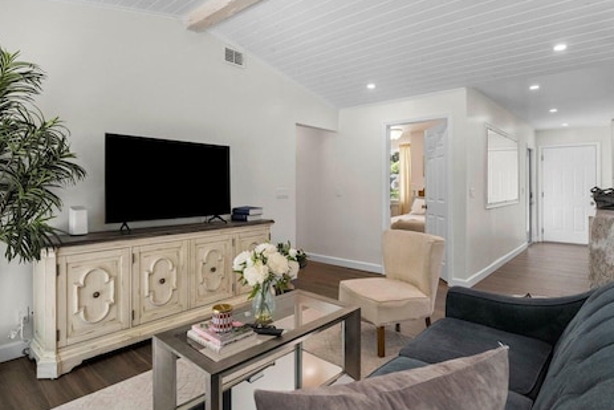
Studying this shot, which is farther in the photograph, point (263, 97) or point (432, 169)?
point (432, 169)

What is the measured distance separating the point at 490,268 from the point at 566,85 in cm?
256

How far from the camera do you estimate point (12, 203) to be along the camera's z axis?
2182 millimetres

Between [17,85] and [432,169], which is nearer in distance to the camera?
[17,85]

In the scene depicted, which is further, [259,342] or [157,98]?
[157,98]

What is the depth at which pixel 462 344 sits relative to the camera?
1840 millimetres

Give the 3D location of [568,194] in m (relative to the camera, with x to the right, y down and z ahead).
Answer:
(5.49, -0.23, 7.93)

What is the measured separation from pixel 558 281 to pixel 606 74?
8.43ft

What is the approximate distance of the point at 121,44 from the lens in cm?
302

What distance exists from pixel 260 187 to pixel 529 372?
3.23 m

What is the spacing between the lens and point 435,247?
9.26 ft

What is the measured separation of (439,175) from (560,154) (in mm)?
4765

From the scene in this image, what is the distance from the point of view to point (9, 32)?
7.95 feet

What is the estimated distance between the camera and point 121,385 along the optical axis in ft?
7.30

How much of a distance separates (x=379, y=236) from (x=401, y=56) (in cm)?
247

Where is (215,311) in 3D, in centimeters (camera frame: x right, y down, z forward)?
(-47, 54, 178)

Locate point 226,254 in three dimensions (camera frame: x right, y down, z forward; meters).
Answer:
(-0.79, 0.47, 3.37)

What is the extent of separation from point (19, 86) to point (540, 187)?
9.23m

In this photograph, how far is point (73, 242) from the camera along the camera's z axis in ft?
7.65

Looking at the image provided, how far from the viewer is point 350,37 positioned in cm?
363

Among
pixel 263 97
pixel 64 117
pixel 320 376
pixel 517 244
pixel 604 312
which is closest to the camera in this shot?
pixel 604 312

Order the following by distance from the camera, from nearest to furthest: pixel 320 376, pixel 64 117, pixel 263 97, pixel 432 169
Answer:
pixel 320 376 → pixel 64 117 → pixel 263 97 → pixel 432 169

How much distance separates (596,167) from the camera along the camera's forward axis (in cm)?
760
